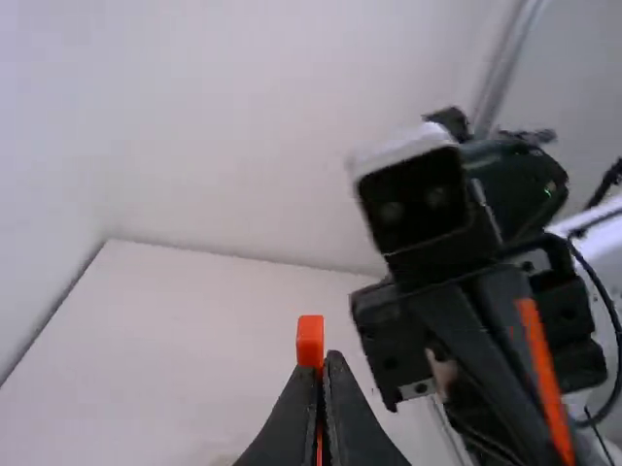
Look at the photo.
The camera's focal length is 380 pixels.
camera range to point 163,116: 786 millimeters
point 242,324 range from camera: 751 millimeters
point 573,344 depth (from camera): 164 millimeters
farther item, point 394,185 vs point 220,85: Point 220,85
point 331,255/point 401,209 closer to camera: Point 401,209
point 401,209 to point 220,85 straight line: 734 millimeters
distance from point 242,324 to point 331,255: 332 millimeters
